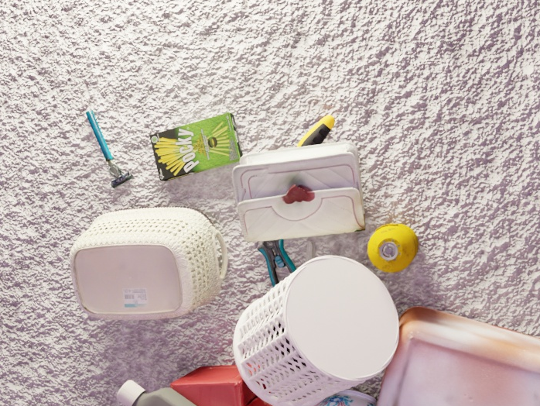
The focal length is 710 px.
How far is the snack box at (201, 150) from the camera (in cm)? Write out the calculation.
Endpoints: (154, 158), (237, 134)
Real size ≈ 14.7 cm
Size in pixels = √((237 - 154)² + (158 - 134)²) = 86 px
Distance = focal length · real size / size in pixels = 710 · 14.7 / 86 = 121.4 cm
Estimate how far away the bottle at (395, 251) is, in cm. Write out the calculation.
Endpoints: (367, 248), (418, 248)
Real size ≈ 7.8 cm
Size in pixels = 418 - 367 = 51 px
Distance = focal length · real size / size in pixels = 710 · 7.8 / 51 = 108.6 cm
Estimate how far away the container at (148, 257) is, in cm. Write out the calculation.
Endpoints: (70, 262), (228, 262)
Real size ≈ 26.3 cm
Size in pixels = 228 - 70 = 158 px
Distance = focal length · real size / size in pixels = 710 · 26.3 / 158 = 118.2 cm
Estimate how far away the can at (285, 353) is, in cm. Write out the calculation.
Endpoints: (279, 308), (279, 394)
Real size ≈ 14.2 cm
Size in pixels = 394 - 308 = 86 px
Distance = focal length · real size / size in pixels = 710 · 14.2 / 86 = 117.2 cm
